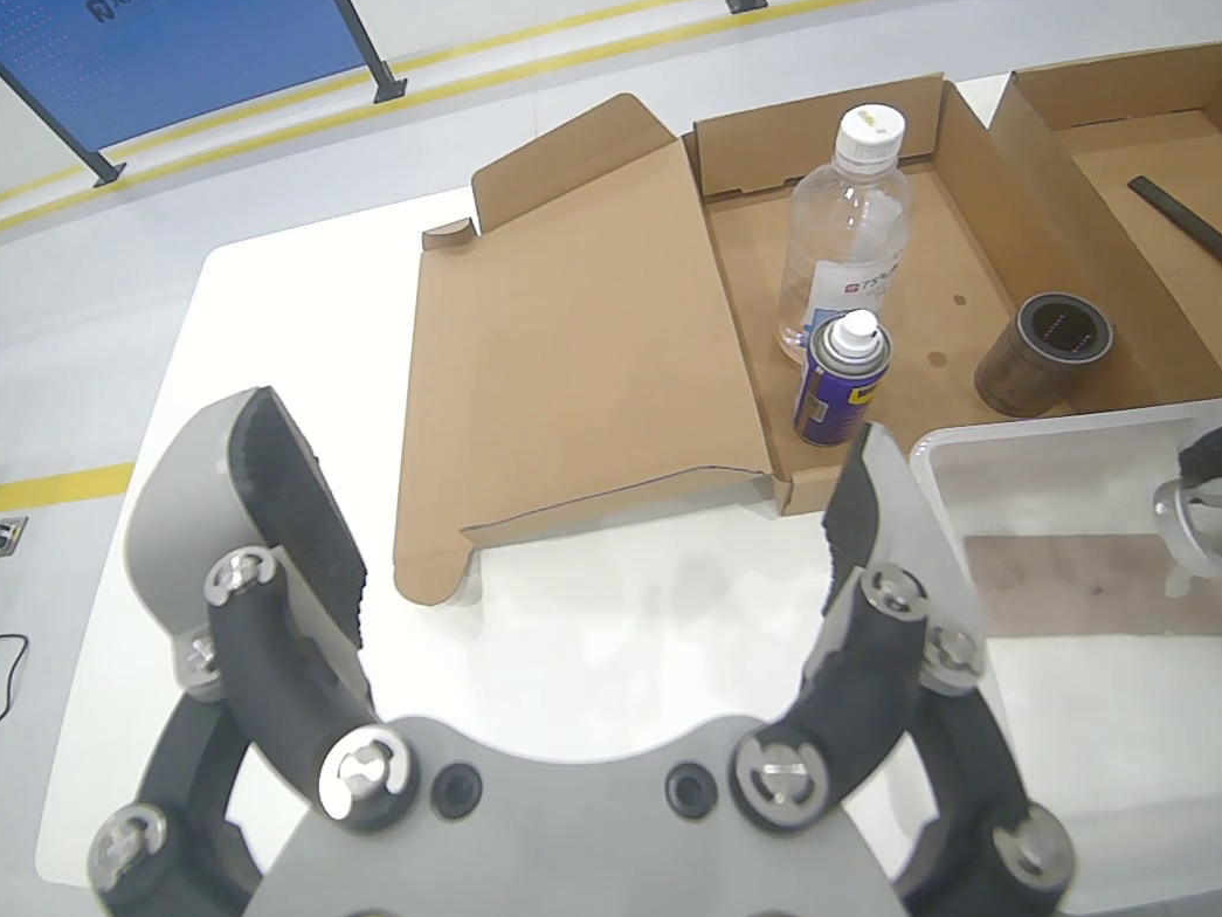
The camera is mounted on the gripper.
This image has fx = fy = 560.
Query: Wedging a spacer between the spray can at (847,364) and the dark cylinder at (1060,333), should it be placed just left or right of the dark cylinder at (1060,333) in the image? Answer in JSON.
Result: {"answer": "left"}
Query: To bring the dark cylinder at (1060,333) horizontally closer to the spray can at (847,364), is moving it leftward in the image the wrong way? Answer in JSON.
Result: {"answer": "no"}
